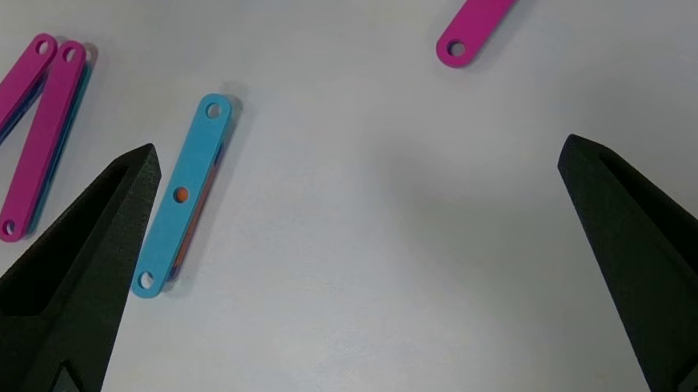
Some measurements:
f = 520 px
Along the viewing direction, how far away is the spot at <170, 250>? ~27.9 cm
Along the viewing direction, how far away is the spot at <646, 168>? ~25.2 cm
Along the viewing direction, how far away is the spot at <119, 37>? ~31.7 cm
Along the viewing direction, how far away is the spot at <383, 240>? ~27.0 cm
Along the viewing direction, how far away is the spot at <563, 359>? ~24.7 cm
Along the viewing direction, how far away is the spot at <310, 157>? ~28.3 cm
